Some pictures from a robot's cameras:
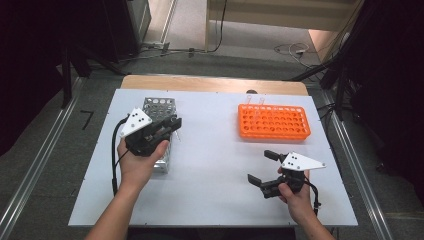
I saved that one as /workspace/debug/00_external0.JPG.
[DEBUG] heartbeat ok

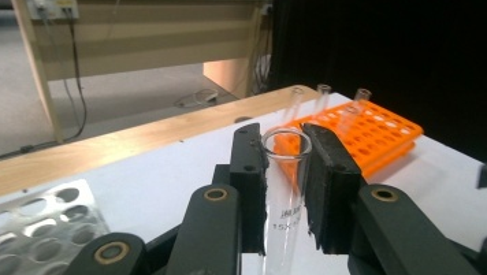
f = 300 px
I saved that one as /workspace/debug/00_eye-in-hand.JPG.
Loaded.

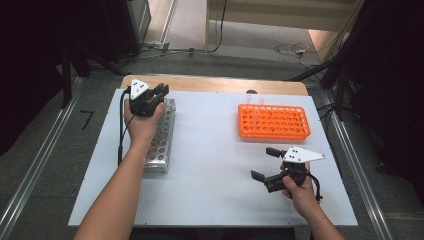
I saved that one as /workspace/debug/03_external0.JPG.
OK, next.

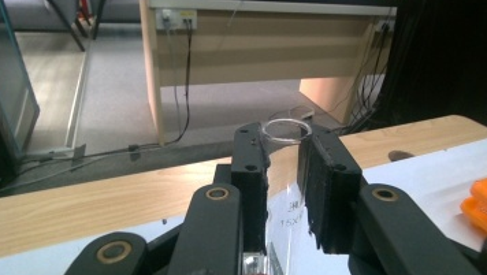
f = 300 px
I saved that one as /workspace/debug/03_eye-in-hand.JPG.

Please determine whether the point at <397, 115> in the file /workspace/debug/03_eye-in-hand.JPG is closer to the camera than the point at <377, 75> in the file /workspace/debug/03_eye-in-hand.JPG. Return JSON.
{"estimate": true}
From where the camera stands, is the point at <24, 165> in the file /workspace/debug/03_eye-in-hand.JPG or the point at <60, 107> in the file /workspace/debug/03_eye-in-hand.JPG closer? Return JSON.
{"estimate": "point at <24, 165> in the file /workspace/debug/03_eye-in-hand.JPG"}
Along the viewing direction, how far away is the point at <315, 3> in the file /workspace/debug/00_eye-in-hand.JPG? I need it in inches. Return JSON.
{"estimate_in": 54.4}
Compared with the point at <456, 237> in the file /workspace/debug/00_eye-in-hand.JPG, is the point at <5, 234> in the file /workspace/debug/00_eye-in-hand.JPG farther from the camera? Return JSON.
{"estimate": false}
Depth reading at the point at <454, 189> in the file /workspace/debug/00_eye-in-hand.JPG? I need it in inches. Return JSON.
{"estimate_in": 16.5}
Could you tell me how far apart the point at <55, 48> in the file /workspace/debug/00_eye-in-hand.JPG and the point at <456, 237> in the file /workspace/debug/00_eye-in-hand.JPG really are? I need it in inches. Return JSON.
{"estimate_in": 59.9}
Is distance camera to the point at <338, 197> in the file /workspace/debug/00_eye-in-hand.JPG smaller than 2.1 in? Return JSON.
{"estimate": false}
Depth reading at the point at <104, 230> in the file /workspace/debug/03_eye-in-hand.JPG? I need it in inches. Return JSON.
{"estimate_in": 11.2}
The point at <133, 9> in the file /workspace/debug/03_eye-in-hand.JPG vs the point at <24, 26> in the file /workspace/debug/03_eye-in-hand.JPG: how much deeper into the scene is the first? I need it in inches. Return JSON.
{"estimate_in": 31.2}
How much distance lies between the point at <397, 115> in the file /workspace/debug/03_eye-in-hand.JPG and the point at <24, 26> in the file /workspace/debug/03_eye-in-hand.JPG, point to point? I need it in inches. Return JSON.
{"estimate_in": 122.0}
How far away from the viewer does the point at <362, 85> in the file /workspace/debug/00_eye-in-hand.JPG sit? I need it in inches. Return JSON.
{"estimate_in": 50.8}
